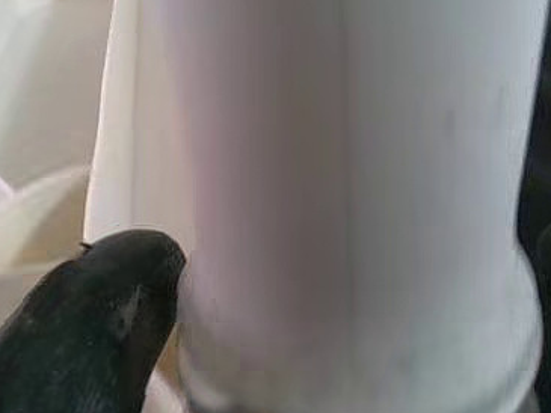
* **Distance (the spot at pixel [488, 321], the spot at pixel [277, 308]) (millimetres):** 25
* **the spot at pixel [61, 351] camera distance (millimetres):** 67
* **camera-to-spot at pixel [277, 308] distance (millimetres):** 63
* **distance between the spot at pixel [61, 351] and the spot at pixel [40, 297] (millimetres):** 9
* **the spot at pixel [40, 297] distance to camera (millimetres):** 72
